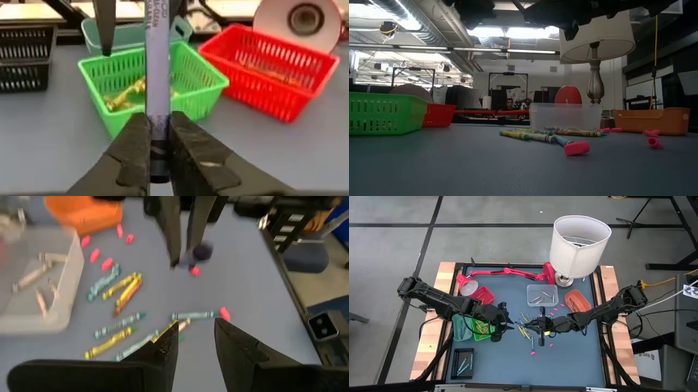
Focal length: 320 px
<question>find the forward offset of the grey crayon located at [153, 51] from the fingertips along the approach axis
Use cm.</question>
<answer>roughly 0.8 centimeters</answer>
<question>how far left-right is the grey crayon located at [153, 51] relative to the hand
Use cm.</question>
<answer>left 0.2 centimeters</answer>
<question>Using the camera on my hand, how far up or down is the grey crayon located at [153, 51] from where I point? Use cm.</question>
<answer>up 2.6 centimeters</answer>
